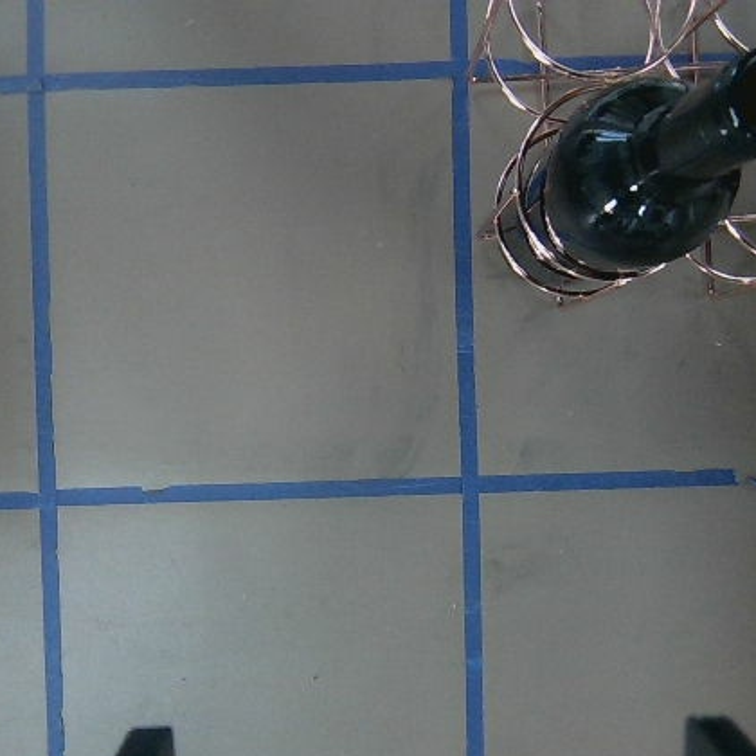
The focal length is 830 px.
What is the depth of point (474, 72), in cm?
47.4
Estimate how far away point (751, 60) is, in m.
0.22
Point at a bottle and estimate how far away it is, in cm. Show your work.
Location: (636, 184)
Endpoints: (607, 92), (731, 201)
Span in pixels = sqrt((731 - 607)^2 + (201 - 92)^2) = 165 px
True span ≈ 6.1 cm
Distance = focal length * true span / span in pixels = 830 * 6.1 / 165 = 30.7 cm
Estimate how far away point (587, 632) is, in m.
0.48
